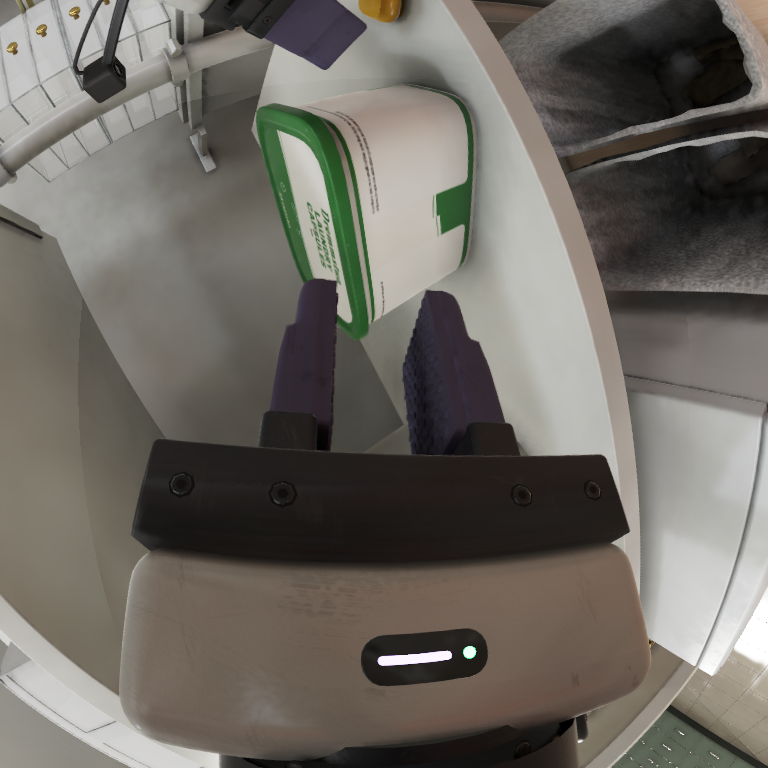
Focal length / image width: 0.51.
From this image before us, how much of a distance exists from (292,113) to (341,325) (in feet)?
0.572

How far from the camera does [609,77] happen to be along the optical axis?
51.5 centimetres

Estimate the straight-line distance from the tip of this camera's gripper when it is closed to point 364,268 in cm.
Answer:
13.0

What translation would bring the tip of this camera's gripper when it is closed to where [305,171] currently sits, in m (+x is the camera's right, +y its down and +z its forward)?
(-0.043, -0.107, 0.074)

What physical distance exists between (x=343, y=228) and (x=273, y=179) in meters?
0.103

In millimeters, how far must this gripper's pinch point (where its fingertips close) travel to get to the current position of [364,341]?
571

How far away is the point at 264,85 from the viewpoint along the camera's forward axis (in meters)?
0.422

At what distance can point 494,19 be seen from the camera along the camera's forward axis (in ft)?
1.613

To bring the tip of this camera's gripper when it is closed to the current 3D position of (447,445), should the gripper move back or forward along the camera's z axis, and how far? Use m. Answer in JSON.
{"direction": "back", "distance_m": 0.040}

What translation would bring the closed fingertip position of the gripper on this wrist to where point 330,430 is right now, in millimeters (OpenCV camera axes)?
(-8, 29, -44)

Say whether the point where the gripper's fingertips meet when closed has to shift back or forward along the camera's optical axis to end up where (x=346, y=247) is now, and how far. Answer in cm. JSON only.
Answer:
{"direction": "forward", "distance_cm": 8.9}

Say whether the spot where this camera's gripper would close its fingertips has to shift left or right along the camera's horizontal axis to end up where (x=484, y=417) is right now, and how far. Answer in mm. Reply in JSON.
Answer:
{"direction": "right", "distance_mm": 27}

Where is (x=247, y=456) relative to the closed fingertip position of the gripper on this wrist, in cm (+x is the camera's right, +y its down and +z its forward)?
(-2.0, 3.1, -6.6)

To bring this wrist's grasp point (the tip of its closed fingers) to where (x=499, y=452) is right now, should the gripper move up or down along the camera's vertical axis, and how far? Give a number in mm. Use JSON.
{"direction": "down", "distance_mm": 33}

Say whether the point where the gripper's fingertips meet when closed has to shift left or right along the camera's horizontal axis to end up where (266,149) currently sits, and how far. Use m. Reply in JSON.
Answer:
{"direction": "left", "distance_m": 0.081}

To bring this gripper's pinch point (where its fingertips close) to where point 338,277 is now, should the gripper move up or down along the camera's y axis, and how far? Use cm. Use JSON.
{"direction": "up", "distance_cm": 5.5}

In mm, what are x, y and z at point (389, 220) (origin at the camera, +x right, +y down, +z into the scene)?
(3, -103, 230)

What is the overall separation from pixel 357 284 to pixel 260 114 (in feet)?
0.444

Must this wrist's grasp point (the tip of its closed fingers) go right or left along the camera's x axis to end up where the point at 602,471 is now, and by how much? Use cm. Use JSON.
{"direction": "right", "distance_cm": 5.1}

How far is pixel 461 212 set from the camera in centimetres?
26.7
